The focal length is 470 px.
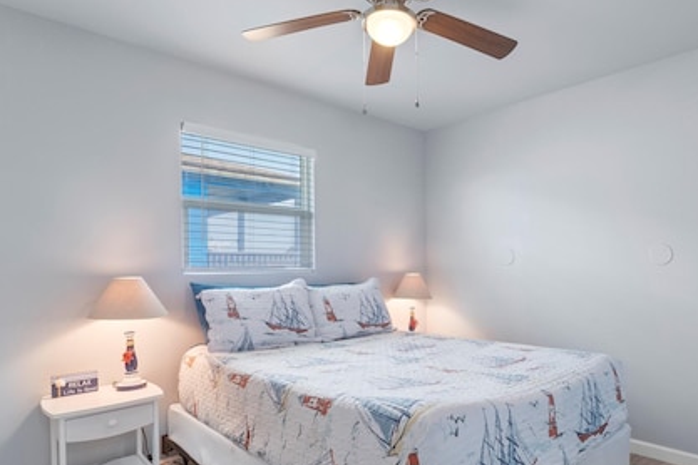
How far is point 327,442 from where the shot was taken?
5.71 feet

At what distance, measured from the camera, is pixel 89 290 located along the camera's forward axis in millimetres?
2801

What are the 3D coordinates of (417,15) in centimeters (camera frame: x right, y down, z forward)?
(31, -92, 207)

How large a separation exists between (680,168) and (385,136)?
2.35 metres

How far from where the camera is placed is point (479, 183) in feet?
13.0

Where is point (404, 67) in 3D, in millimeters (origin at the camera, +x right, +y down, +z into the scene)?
(385, -1073, 3161)

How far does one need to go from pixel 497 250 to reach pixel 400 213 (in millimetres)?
975

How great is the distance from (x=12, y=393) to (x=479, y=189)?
11.0 ft

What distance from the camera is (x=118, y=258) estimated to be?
291cm

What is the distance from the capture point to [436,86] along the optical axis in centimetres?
344

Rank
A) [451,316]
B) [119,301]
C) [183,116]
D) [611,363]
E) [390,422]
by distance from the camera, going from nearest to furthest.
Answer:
1. [390,422]
2. [611,363]
3. [119,301]
4. [183,116]
5. [451,316]

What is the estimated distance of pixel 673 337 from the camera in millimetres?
2665

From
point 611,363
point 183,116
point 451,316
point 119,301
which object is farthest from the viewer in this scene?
point 451,316

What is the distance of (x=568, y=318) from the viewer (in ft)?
10.5

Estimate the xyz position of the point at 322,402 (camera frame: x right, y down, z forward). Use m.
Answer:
(-0.10, 0.67, 1.83)

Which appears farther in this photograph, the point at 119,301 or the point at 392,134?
the point at 392,134

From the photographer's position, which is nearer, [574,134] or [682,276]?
[682,276]

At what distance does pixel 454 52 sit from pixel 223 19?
1.32 meters

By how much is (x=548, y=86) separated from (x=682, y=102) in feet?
2.95

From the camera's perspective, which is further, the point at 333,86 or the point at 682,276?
the point at 333,86

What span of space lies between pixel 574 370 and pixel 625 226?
4.58ft

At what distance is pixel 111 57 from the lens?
2.99m

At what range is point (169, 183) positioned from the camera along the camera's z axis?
313 centimetres
